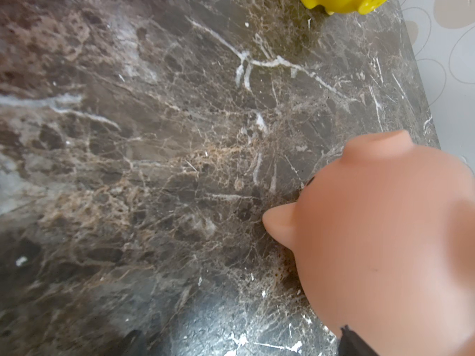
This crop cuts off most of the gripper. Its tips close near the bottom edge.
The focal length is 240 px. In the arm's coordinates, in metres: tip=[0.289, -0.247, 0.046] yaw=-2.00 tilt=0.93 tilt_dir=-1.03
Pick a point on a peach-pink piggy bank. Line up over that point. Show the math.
Peach-pink piggy bank: pixel (395, 231)
Spot straight below the gripper: (199, 328)
Offset right in the picture ≈ 0.050 m
Offset up in the picture ≈ 0.042 m
Picture right, in the arm's axes = (cos(yaw), sin(yaw)) = (cos(-2.00), sin(-2.00)) = (-0.416, -0.909)
Picture up, in the arm's axes = (-sin(yaw), cos(yaw)) = (0.909, -0.416)
Move = offset right × picture right + offset up × picture up = 0.050 × (-0.416, -0.909) + 0.042 × (0.909, -0.416) = (0.017, -0.063) m
Goal = tip + move = (0.289, -0.247) + (0.017, -0.063) = (0.306, -0.310) m
Distance to move = √(0.017² + (-0.063)²) = 0.065 m
Lined up to begin with (within 0.02 m)? 0.065 ≥ 0.02, so no
